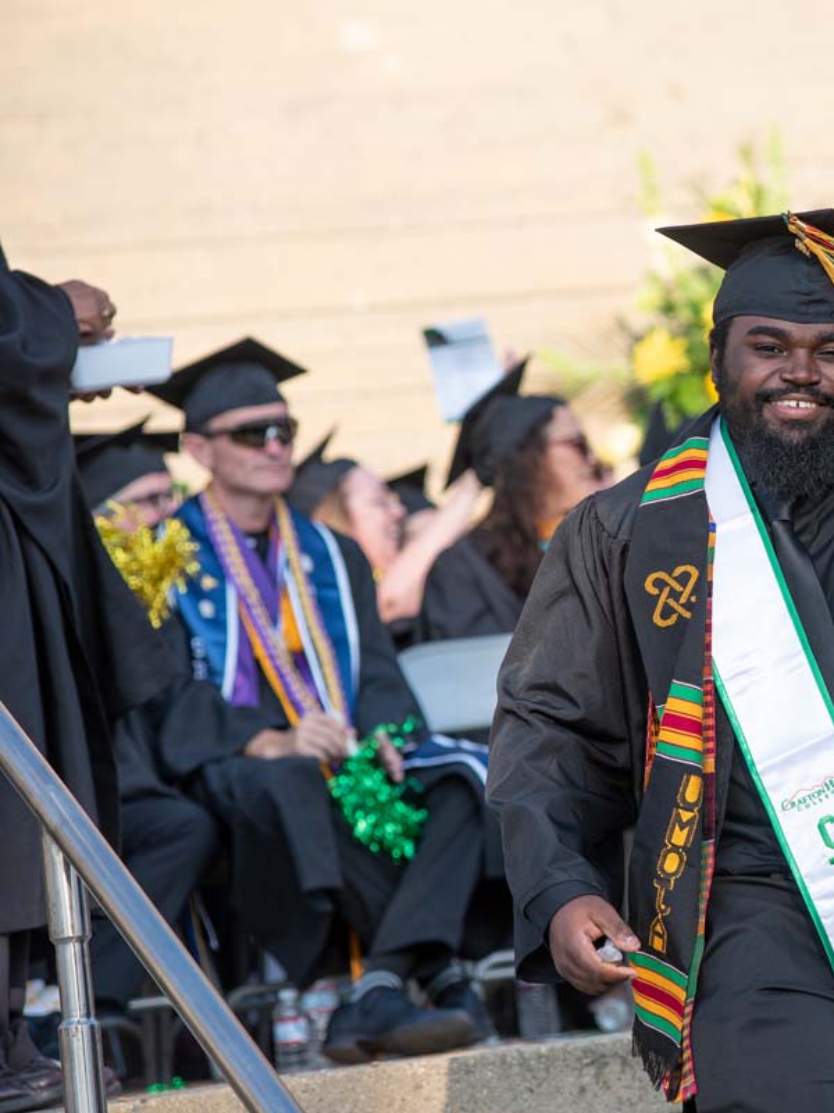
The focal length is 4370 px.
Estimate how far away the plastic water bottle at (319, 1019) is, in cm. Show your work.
Opposite edges: (322, 979), (321, 1068)
True size ≈ 22.0 cm
Apparent size = √((322 - 321)² + (1068 - 979)²) = 89 px
Depth = focal length × true size / apparent size = 4370 × 22.0 / 89 = 1080.2 cm
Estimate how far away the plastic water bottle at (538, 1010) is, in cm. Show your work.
Opposite edges: (538, 984), (538, 1040)
True size ≈ 14.7 cm
Apparent size = 1040 - 984 = 56 px
Depth = focal length × true size / apparent size = 4370 × 14.7 / 56 = 1147.1 cm
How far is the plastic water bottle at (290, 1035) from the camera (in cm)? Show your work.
Opposite edges: (292, 988), (291, 1072)
True size ≈ 21.0 cm
Apparent size = √((292 - 291)² + (1072 - 988)²) = 84 px
Depth = focal length × true size / apparent size = 4370 × 21.0 / 84 = 1092.5 cm
